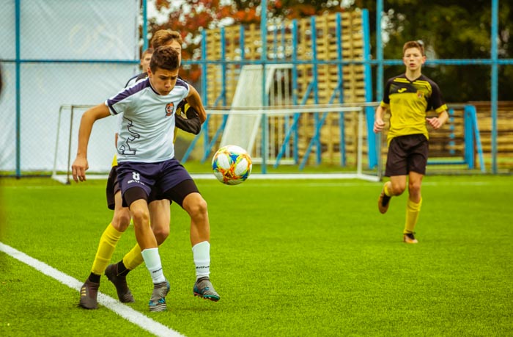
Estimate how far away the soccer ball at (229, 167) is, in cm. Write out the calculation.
Edges: (211, 164), (252, 164)
Physical span: about 28.3 cm
Apparent span = 252 - 211 = 41 px
Focal length: about 1790 px
Distance = focal length * physical span / apparent span = 1790 * 28.3 / 41 = 1235.5 cm
